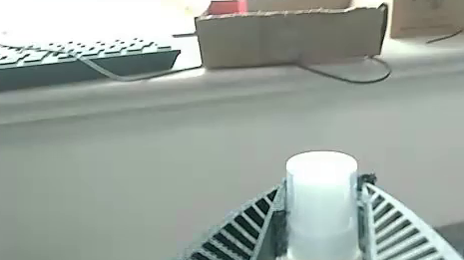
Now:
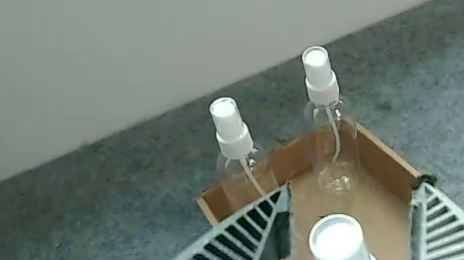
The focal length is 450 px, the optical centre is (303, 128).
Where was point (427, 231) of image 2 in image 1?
on the gripper
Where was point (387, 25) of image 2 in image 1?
[452, 230]
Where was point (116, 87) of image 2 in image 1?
hidden
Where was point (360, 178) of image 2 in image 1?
out of view
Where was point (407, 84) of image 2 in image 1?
out of view
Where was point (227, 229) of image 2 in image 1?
on the gripper
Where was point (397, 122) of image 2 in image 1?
out of view
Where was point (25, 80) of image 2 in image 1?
[138, 220]
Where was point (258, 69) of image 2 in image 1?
hidden
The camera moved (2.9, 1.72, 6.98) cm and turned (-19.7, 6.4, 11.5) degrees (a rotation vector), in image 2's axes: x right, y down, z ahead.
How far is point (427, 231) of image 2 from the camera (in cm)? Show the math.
Same point in image 1: it moves with the camera, so can't triangulate
Depth by eye ≈ 10.6 cm
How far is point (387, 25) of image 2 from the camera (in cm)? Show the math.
Same point in image 1: (452, 230)
Lens distortion: small
Without the rotation = (452, 230) rotated by (19.7, -6.4, -11.5) degrees = (398, 48)
Parallax in y = 48 - 25 = 23 px
Pixels from centre = 48 - 128 = -80 px
Depth = (focal length · move down - pixels from centre · move ahead) / parallax = (450 · 1.72 - (-80) · 6.98) / 23 = (774 - (-558.4)) / 23 = 1332.4 / 23 = 57.9 cm
